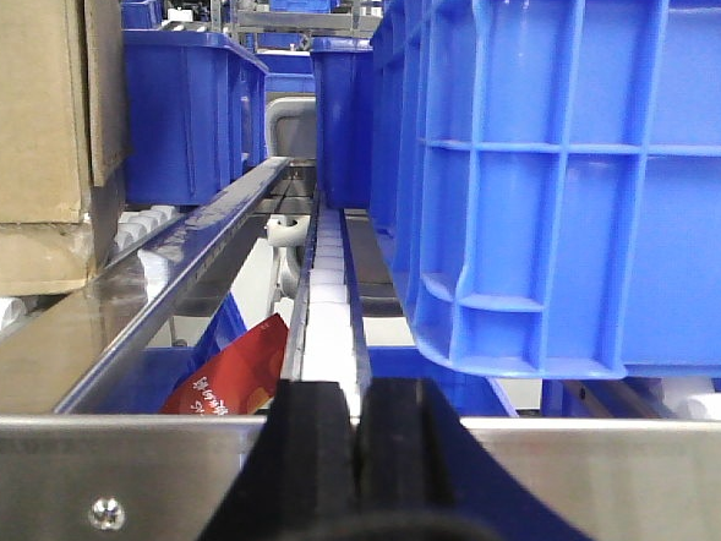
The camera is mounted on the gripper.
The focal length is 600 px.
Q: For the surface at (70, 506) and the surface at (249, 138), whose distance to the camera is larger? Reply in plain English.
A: Of the pair the surface at (70, 506) and the surface at (249, 138), the one farther out is the surface at (249, 138).
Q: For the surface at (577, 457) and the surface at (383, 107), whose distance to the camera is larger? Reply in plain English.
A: Of the pair the surface at (577, 457) and the surface at (383, 107), the one farther out is the surface at (383, 107).
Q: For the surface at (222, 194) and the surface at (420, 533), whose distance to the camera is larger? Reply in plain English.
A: Of the pair the surface at (222, 194) and the surface at (420, 533), the one farther out is the surface at (222, 194).
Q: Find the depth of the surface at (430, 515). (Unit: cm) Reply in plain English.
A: From the lens, the surface at (430, 515) is about 7.7 cm away.
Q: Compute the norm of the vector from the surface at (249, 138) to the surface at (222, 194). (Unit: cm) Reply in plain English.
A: Measured in 3D, the distance from the surface at (249, 138) to the surface at (222, 194) is 22.1 cm.
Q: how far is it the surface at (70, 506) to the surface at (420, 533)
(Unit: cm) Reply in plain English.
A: The distance separating the surface at (70, 506) and the surface at (420, 533) is roughly 12.8 cm.
